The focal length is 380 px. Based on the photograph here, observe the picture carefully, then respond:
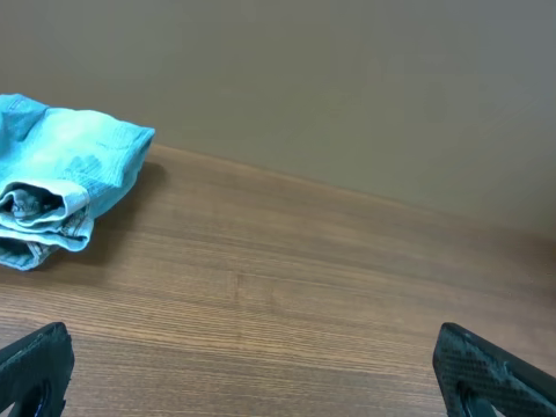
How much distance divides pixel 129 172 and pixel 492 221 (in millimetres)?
685

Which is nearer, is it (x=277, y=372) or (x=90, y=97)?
(x=277, y=372)

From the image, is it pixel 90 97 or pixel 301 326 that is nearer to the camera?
pixel 301 326

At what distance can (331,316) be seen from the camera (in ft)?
1.233

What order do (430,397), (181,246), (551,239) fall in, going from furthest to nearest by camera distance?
(551,239) > (181,246) > (430,397)

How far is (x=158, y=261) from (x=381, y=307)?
243 mm

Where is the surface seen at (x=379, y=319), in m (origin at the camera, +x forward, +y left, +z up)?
(0.399, -0.105, -0.116)

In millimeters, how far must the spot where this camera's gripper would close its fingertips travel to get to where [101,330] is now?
228

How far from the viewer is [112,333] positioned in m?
0.276

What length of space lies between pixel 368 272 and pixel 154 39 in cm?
42.0

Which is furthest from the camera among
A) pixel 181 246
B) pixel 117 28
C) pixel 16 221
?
pixel 117 28

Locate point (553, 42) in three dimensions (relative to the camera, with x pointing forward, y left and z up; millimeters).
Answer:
(573, -405, 245)

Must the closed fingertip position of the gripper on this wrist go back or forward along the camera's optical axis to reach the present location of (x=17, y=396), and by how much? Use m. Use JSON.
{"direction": "back", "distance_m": 0.023}

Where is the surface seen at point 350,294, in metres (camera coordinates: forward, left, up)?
(0.417, -0.079, -0.095)

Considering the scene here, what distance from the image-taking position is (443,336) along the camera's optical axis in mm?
96

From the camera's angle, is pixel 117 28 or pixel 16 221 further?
pixel 117 28

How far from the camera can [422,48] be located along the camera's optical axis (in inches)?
21.80

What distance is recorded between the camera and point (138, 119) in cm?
56.5

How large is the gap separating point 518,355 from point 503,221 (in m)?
0.401

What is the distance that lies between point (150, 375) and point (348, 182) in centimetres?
48.9

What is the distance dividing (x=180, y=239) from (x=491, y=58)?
52.6 cm

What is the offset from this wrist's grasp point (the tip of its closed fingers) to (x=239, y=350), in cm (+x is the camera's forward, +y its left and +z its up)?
(20.9, 2.6, -8.1)

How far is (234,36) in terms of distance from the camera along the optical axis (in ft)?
1.692

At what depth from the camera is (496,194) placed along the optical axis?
28.33 inches

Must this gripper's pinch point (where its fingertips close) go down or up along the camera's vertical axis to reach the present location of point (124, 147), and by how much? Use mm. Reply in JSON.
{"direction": "up", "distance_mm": 102}

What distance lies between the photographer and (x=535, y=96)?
61.8 centimetres

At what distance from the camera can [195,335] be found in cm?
30.2
